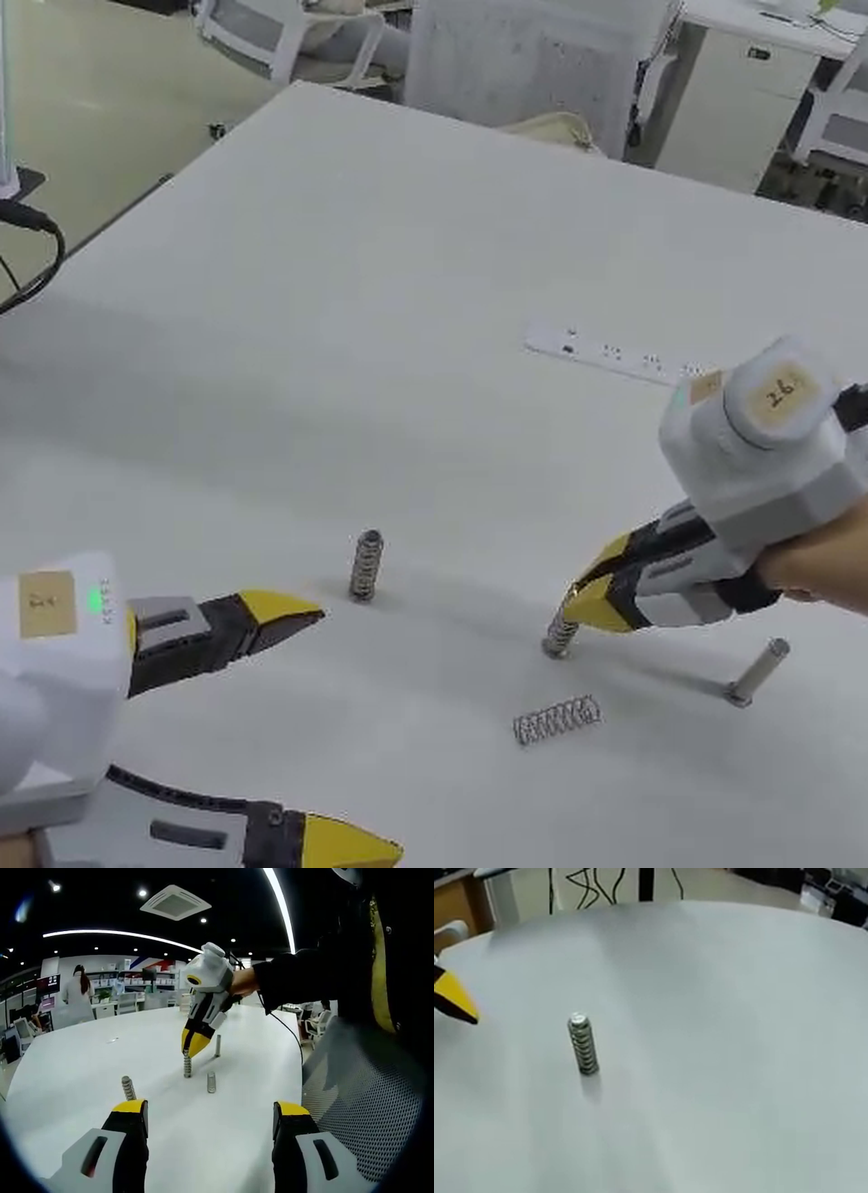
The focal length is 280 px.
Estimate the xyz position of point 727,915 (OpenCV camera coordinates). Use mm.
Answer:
(146, -225, 489)

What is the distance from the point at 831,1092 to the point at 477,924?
2.186m

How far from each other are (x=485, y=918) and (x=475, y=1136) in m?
2.195

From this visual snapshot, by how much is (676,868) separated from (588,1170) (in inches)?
186.44

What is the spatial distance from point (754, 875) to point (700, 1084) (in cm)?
498.7

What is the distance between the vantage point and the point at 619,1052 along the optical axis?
23.7 centimetres

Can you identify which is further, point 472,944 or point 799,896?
point 799,896

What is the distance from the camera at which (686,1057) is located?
0.237m

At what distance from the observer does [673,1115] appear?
0.197 m

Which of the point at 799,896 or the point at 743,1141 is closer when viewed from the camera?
the point at 743,1141

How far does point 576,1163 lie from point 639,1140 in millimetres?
47

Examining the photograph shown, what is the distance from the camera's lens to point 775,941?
0.435 m

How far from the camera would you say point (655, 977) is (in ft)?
1.043

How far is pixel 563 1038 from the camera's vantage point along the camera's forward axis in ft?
0.803

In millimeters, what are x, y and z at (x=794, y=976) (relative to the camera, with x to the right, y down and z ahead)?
(205, -88, 360)

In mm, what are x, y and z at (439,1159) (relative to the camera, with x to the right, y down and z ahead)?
(-166, 92, 153)

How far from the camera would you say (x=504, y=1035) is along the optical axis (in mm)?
247

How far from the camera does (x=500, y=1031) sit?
25.0 centimetres

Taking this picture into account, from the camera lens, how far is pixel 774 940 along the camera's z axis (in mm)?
437

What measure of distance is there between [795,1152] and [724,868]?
5.250 meters

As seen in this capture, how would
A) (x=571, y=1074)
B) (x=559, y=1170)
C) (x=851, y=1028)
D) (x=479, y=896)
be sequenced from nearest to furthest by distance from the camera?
(x=559, y=1170)
(x=571, y=1074)
(x=851, y=1028)
(x=479, y=896)

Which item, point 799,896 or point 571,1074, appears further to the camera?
point 799,896

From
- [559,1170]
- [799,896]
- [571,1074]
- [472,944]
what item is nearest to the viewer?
[559,1170]
